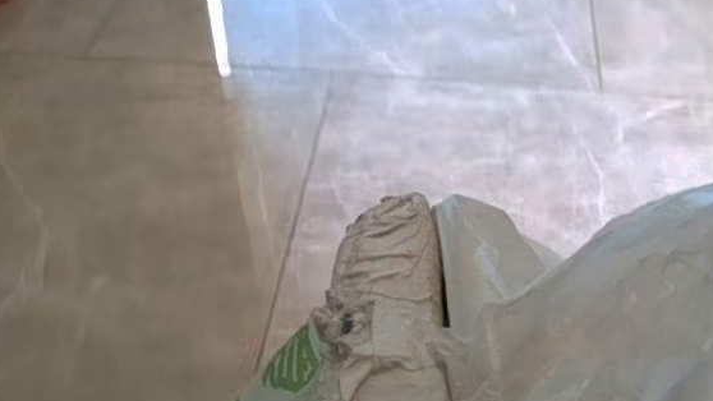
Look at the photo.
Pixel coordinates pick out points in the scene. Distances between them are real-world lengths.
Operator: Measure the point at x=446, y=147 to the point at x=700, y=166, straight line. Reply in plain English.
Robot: The direct distance between the point at x=446, y=147 and the point at x=700, y=166 works out to 35.5 centimeters.
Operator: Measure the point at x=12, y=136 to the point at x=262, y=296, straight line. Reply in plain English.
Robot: The direct distance between the point at x=12, y=136 and the point at x=262, y=296 works out to 50.0 centimeters.
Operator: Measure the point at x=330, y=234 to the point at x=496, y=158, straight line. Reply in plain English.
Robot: The direct distance between the point at x=330, y=234 and the point at x=496, y=158 works out to 27.2 centimeters.
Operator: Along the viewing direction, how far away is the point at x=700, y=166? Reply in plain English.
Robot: From where the picture was taken, the point at x=700, y=166 is about 115.3 centimeters away.
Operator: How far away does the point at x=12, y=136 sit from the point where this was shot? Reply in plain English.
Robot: Looking through the camera, the point at x=12, y=136 is about 121.5 centimeters away.
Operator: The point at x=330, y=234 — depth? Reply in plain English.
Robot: In this image, the depth of the point at x=330, y=234 is roughly 105.8 centimeters.
